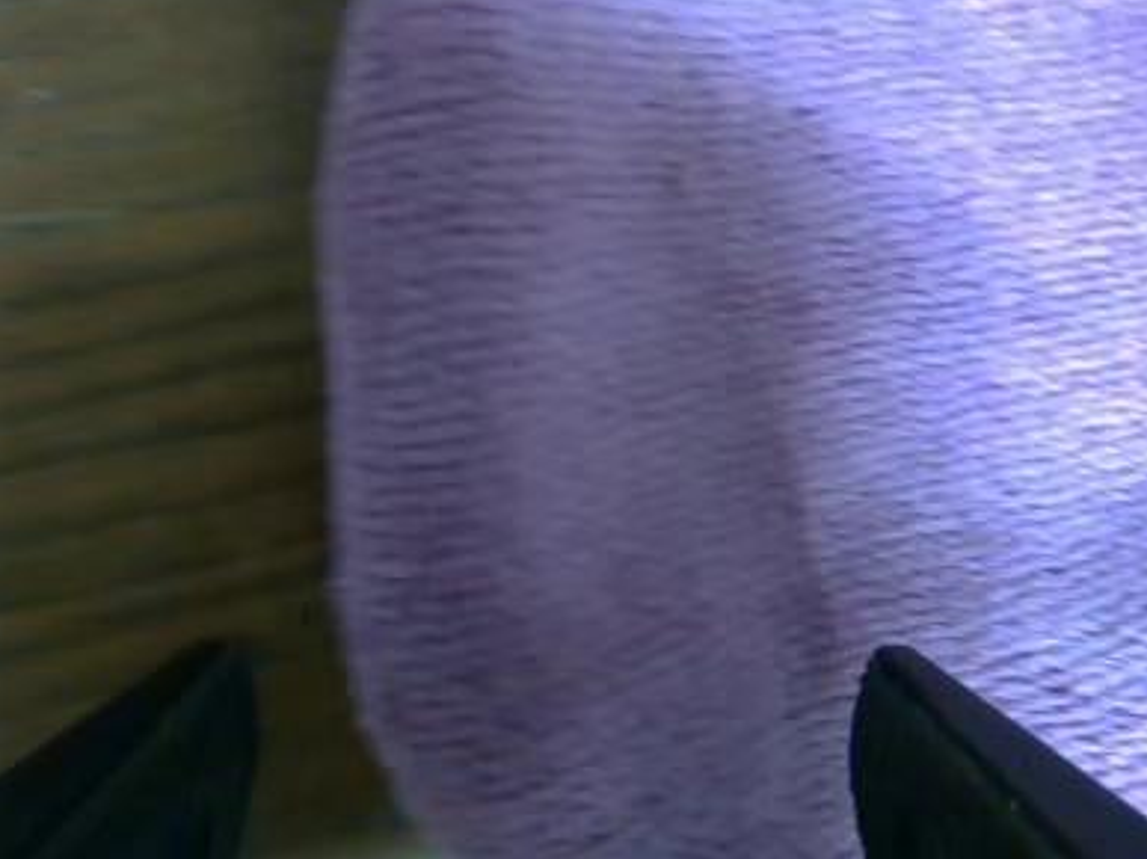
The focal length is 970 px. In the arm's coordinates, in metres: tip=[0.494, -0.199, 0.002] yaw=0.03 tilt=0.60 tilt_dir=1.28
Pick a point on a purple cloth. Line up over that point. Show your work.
Purple cloth: at (908, 149)
Spot straight below the gripper: (534, 693)
Error right in the image: about 0.043 m
Error up in the image: about 0.060 m
Image right, in the arm's axes = (cos(yaw), sin(yaw)) = (cos(0.03), sin(0.03)) = (1.000, 0.030)
Image up, in the arm's axes = (-sin(yaw), cos(yaw)) = (-0.030, 1.000)
Move = error right * image right + error up * image up = 0.043 * (1.000, 0.030) + 0.060 * (-0.030, 1.000) = (0.041, 0.061) m
Target = tip + move = (0.494, -0.199) + (0.041, 0.061) = (0.535, -0.138) m
Distance to move = sqrt(0.041^2 + 0.061^2) = 0.073 m
Lined up to begin with (within 0.02 m)? 0.073 >= 0.02, so no
